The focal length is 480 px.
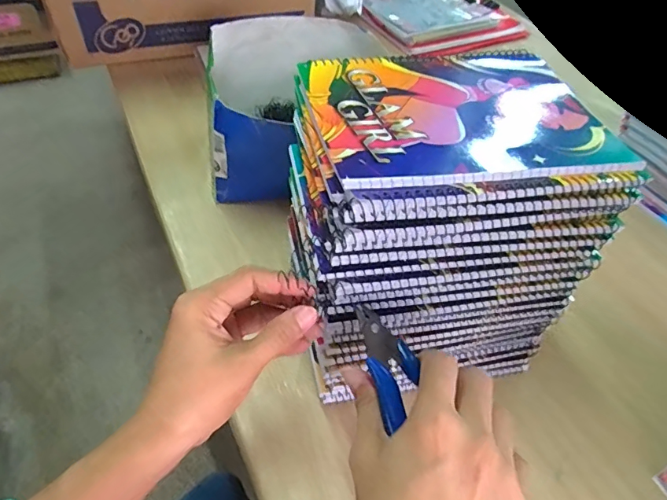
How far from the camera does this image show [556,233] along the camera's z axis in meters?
0.31

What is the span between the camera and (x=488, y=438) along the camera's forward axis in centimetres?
23.2

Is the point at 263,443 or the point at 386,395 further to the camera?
the point at 263,443

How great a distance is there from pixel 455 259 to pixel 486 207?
0.04m

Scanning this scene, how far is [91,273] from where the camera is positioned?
1.61 m

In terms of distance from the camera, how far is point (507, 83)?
1.161 ft

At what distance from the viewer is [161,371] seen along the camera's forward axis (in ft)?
0.87

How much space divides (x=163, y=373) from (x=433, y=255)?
175 mm

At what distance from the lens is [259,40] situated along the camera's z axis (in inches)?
24.30

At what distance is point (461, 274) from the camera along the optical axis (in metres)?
0.32

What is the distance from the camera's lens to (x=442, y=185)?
0.876 ft

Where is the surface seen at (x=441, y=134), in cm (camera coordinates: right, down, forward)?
(6.8, -7.2, 30.0)

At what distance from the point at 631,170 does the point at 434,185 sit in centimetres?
13.3

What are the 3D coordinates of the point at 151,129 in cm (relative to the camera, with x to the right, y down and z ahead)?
(-26.2, -17.4, 68.8)

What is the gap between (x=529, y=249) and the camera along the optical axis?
1.035ft

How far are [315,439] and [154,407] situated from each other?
172 millimetres

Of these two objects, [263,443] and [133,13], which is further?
[133,13]

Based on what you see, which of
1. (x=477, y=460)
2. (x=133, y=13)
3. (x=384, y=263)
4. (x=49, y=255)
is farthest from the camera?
(x=49, y=255)

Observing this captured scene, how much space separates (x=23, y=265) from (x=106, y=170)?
520mm

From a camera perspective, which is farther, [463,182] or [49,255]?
[49,255]

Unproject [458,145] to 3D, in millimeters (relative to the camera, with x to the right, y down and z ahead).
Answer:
(76, -63, 291)

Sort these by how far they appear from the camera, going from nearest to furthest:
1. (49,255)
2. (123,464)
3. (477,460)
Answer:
(477,460)
(123,464)
(49,255)

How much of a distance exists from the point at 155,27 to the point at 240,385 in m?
0.73
